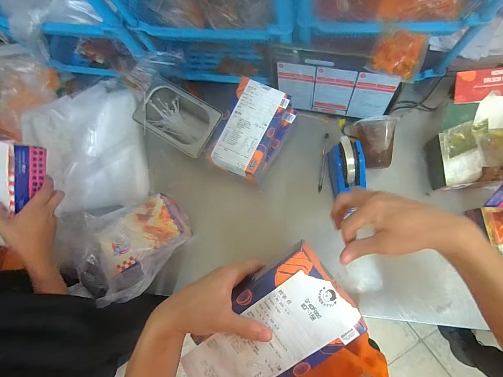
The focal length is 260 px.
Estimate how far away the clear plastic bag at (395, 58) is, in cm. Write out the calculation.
Opposite edges: (374, 45), (423, 60)
True size across the line of sight ≈ 8.5 cm
Size in pixels = √((423 - 374)² + (60 - 45)²) = 51 px
Depth = focal length · true size / size in pixels = 260 · 8.5 / 51 = 43.3 cm
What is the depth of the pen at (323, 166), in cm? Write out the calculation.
Opposite edges: (326, 132), (319, 193)
True size across the line of sight ≈ 14.0 cm
Size in pixels = √((326 - 319)² + (193 - 132)²) = 61 px
Depth = focal length · true size / size in pixels = 260 · 14.0 / 61 = 59.7 cm
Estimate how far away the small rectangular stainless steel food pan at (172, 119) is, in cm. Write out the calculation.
Opposite edges: (141, 100), (209, 142)
True size across the line of sight ≈ 18.0 cm
Size in pixels = √((209 - 141)² + (142 - 100)²) = 80 px
Depth = focal length · true size / size in pixels = 260 · 18.0 / 80 = 58.5 cm
